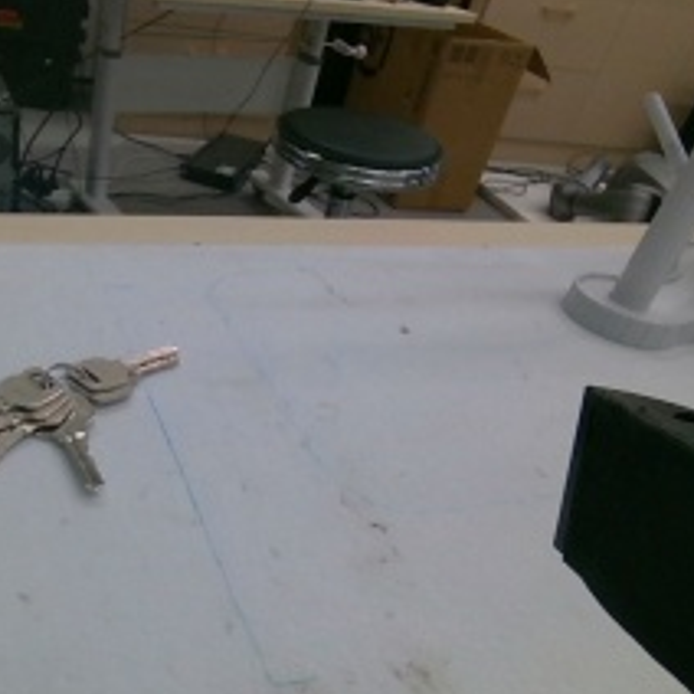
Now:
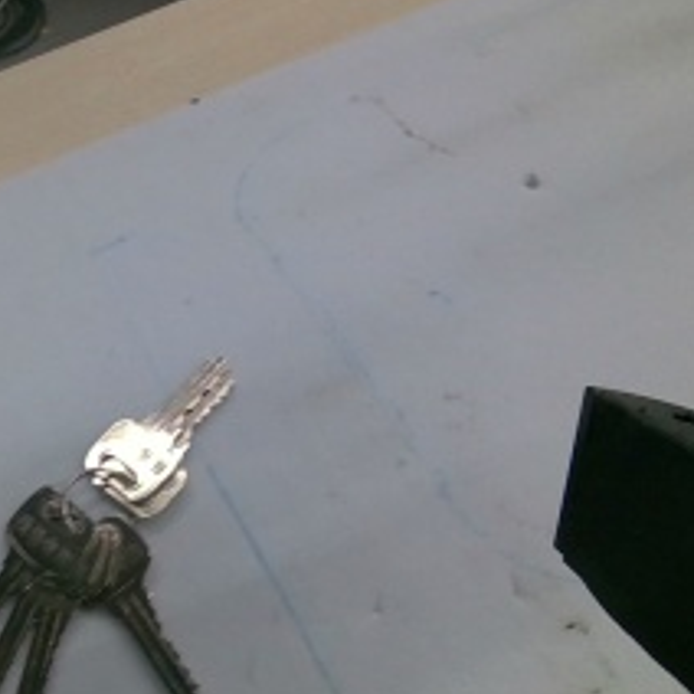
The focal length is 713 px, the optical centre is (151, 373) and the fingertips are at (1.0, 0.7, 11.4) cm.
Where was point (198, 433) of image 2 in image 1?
[146, 377]
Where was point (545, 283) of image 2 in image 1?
[401, 372]
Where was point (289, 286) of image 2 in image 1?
[231, 332]
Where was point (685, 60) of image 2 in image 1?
[513, 306]
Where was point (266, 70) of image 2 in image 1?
[248, 243]
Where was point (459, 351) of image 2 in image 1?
[336, 387]
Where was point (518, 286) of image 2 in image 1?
[383, 369]
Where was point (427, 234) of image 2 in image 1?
[330, 333]
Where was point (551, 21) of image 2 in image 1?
[435, 270]
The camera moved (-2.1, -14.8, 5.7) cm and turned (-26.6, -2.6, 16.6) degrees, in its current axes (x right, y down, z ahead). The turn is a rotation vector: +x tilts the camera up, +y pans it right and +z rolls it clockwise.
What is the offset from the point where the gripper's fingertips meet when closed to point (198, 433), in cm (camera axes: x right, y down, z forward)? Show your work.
In image 1: (146, 377)
Lens distortion: small
Corrected for the turn = (146, 377) rotated by (26.6, 2.6, -16.6) degrees = (129, 22)
Parallax in y = 22 - 433 = -411 px
Pixels from centre = 22 - 373 = -351 px
Depth = (focal length · move down - pixels from centre · move ahead) / parallax = (713 · (-14.8) - (-351) · 5.7) / (-411) = (-10552.4 - (-2000.7)) / (-411) = -8551.7 / (-411) = 20.8 cm
Right of the camera = (x - centre x) · depth / focal length = (198 - 151) · 20.8 / 713 = 1.4 cm
Down from the camera = (y - centre y) · depth / focal length = (433 - 373) · 20.8 / 713 = 1.8 cm
Offset = (right, down, depth) - fingertips = (1.4, 1.8, 20.8) - (1.0, 0.7, 11.4) = (0.4, 1.1, 9.4) cm
If I closed now, would that point be between the fingertips? no
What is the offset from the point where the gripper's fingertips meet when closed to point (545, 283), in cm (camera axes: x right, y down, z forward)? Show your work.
In image 1: (401, 372)
Lens distortion: small
Corrected for the turn = (401, 372) rotated by (26.6, 2.6, -16.6) degrees = (412, -79)
Parallax in y = -79 - 283 = -362 px
Pixels from centre = -79 - 373 = -452 px
Depth = (focal length · move down - pixels from centre · move ahead) / parallax = (713 · (-14.8) - (-452) · 5.7) / (-362) = (-10552.4 - (-2576.4)) / (-362) = -7976 / (-362) = 22.0 cm
Right of the camera = (x - centre x) · depth / focal length = (545 - 151) · 22.0 / 713 = 12.2 cm
Down from the camera = (y - centre y) · depth / focal length = (283 - 373) · 22.0 / 713 = -2.8 cm
Offset = (right, down, depth) - fingertips = (12.2, -2.8, 22.0) - (1.0, 0.7, 11.4) = (11.2, -3.5, 10.6) cm
If I closed now, would that point be between the fingertips? no
